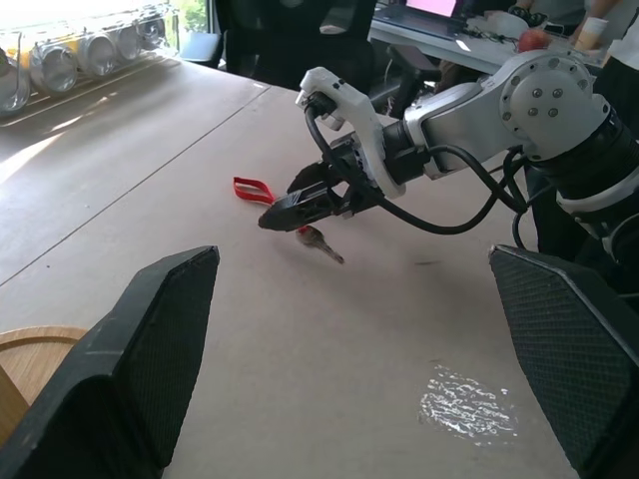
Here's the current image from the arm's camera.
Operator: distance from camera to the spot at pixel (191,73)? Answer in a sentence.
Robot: From where the picture was taken, the spot at pixel (191,73) is about 59.1 cm away.
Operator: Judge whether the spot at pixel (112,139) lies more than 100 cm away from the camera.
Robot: nope
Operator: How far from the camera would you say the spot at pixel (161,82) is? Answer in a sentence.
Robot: The distance between the lens and the spot at pixel (161,82) is 54.9 cm.
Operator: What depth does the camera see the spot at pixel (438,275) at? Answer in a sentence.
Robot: The spot at pixel (438,275) is at a depth of 33.0 cm.
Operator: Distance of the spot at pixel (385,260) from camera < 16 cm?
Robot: nope
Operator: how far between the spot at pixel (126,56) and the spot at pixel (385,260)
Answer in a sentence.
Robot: The estimated distance from the spot at pixel (385,260) to the spot at pixel (126,56) is 47.2 cm.
